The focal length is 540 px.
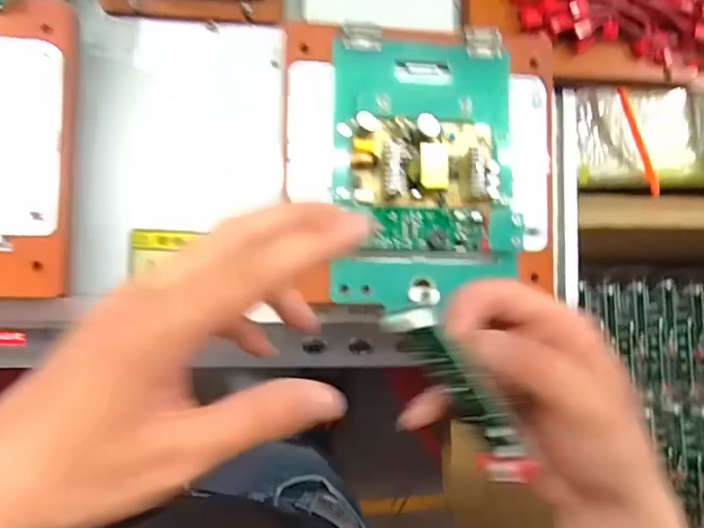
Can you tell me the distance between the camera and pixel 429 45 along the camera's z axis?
0.390 meters

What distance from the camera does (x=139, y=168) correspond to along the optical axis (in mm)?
462

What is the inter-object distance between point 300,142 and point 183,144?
14.1 centimetres

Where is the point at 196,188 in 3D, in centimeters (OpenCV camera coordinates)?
(-13.7, -6.6, 47.7)

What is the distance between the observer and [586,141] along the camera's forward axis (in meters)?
0.631

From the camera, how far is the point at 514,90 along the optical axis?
394mm

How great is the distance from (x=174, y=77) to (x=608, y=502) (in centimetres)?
43.0

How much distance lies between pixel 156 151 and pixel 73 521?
34.5 cm

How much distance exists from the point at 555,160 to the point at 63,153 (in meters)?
0.387

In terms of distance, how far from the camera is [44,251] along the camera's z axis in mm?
356

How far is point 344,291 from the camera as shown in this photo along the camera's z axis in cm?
37.2

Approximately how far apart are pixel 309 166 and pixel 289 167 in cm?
1.4

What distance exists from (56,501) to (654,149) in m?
0.725

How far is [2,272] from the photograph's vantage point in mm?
355

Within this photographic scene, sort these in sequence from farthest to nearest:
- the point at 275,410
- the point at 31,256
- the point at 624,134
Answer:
the point at 624,134, the point at 31,256, the point at 275,410

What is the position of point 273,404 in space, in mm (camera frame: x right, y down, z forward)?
(-29, 52, 196)

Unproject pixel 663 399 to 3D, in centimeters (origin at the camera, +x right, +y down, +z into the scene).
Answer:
(43.2, 18.8, 73.3)

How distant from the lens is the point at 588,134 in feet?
2.069

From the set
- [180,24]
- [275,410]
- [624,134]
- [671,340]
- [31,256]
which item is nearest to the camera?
[275,410]

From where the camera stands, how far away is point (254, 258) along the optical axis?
197mm

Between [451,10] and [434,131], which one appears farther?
[451,10]

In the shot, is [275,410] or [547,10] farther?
[547,10]

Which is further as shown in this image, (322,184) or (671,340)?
(671,340)
